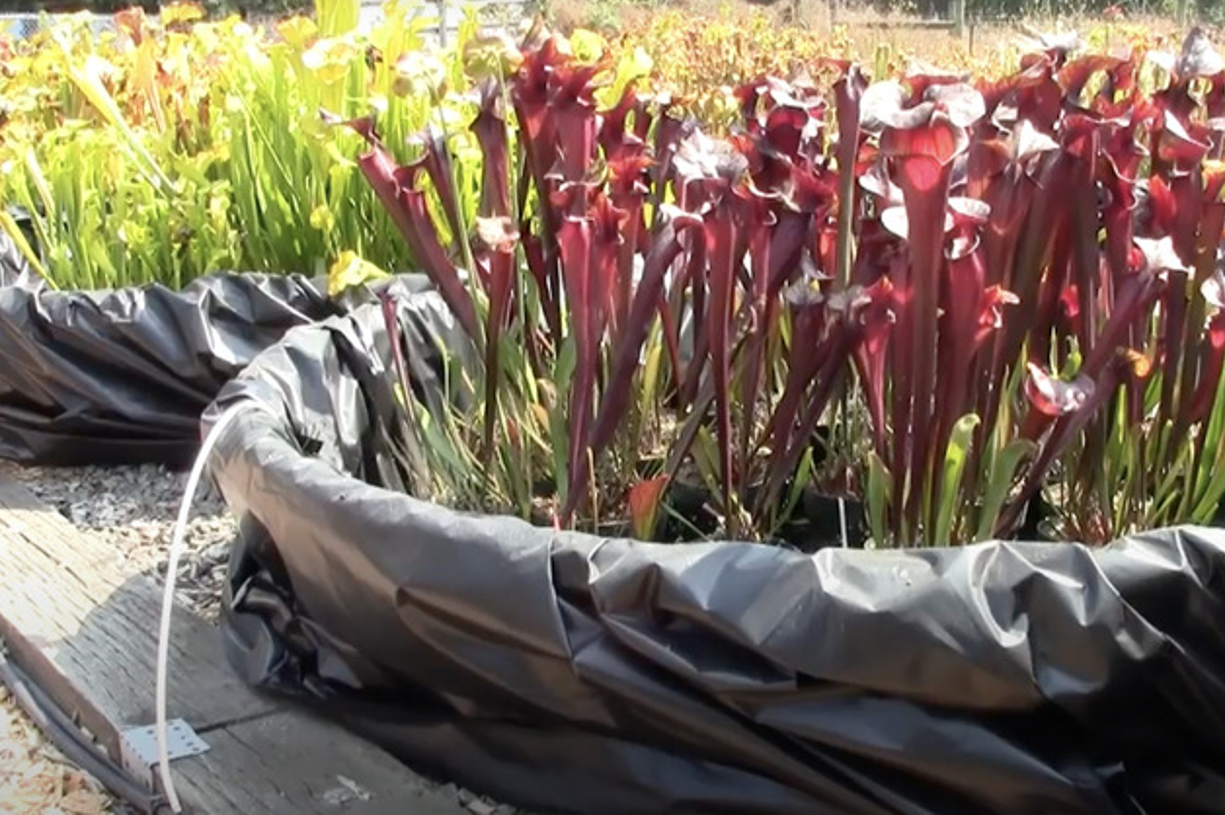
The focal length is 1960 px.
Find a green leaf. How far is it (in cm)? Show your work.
Position in the image: (952, 476)
Edges: (939, 544), (966, 414)
Size in the image = √((966 − 939)² + (544 − 414)²) = 133 px
Real size ≈ 15.2 cm
Distance from the camera = focal length × real size ÷ size in the image = 1960 × 15.2 ÷ 133 = 224.0 cm
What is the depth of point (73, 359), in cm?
333.0
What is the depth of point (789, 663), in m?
2.016
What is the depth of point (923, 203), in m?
2.167
